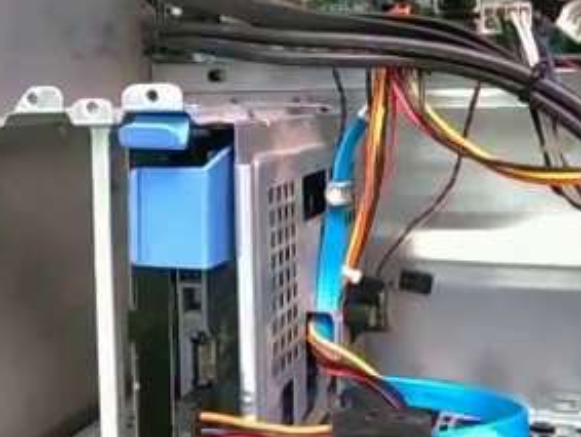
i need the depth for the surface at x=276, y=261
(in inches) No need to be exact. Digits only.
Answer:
10
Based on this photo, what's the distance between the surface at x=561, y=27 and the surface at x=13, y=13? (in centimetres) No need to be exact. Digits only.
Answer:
20
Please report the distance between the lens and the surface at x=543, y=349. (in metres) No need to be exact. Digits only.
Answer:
0.34
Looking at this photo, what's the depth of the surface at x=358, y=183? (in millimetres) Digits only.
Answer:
301
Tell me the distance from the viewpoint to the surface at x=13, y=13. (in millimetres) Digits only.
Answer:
281
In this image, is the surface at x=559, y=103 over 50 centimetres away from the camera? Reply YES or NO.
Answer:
NO.
